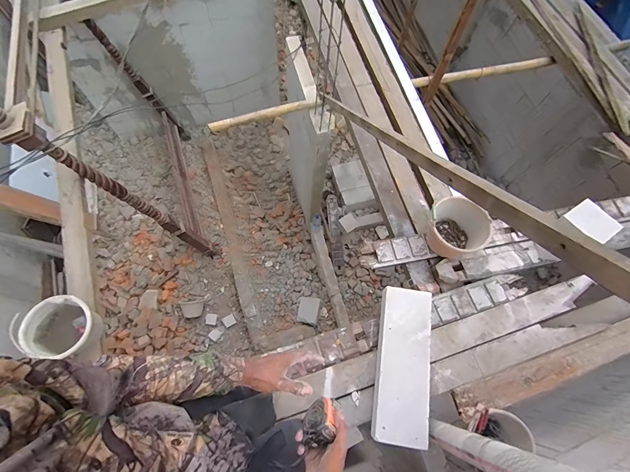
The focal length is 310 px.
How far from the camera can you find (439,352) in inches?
55.82

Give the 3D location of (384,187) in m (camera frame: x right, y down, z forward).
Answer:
(0.404, -0.283, 1.803)

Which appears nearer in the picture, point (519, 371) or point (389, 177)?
point (519, 371)

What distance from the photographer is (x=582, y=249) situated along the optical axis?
16.32 inches

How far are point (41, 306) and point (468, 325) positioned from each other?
1.947m

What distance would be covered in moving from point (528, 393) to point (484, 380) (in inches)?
9.24

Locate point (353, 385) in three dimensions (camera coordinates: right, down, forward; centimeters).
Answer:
(16.6, 65.4, 135.6)

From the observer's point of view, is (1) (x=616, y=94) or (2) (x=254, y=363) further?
(1) (x=616, y=94)

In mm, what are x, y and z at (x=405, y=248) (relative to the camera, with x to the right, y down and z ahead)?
(456, 64, 1574)

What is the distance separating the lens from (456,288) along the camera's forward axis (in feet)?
5.046

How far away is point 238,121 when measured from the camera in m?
2.072

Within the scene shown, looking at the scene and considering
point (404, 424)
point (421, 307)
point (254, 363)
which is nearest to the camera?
point (254, 363)

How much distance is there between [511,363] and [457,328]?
261 millimetres

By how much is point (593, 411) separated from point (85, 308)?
2.484 meters

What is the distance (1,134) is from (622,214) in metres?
3.141

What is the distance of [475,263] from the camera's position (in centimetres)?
154.1

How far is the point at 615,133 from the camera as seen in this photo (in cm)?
191.2

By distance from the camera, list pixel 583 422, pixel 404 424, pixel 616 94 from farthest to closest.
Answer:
pixel 616 94
pixel 583 422
pixel 404 424

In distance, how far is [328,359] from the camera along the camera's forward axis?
141.3 centimetres

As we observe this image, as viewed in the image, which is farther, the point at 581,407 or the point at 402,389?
the point at 581,407

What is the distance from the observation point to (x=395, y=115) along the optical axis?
6.938 ft

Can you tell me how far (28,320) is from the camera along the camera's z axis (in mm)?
1383

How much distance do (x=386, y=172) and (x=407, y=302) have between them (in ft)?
2.631
